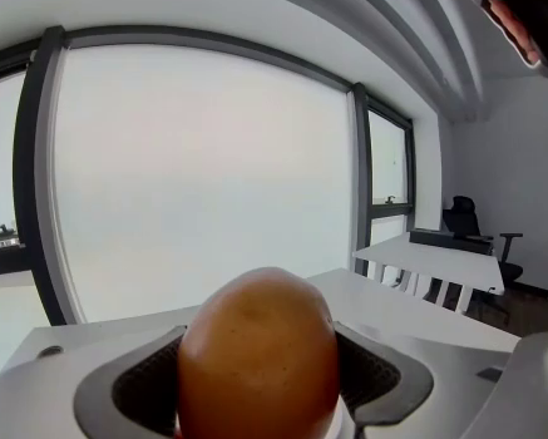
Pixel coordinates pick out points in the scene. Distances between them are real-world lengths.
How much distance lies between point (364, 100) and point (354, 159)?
1.332ft

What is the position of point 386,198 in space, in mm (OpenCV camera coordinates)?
(924, -179, 1444)

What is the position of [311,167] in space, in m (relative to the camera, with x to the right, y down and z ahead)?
(0.209, -0.289, 1.032)

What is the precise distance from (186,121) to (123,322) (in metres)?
0.72

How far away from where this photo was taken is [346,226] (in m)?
1.25

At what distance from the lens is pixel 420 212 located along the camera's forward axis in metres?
1.61

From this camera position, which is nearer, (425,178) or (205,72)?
(205,72)

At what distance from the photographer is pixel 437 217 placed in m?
1.49

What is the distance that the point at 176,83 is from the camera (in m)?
0.63

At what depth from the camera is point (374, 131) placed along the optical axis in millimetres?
1268

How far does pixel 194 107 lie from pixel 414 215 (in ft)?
6.58

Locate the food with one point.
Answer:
(257, 369)

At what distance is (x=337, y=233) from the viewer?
120.8 cm

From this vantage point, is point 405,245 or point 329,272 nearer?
point 329,272

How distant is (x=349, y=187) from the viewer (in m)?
1.23

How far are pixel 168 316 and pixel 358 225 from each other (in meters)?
1.22

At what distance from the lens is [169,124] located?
63.8cm
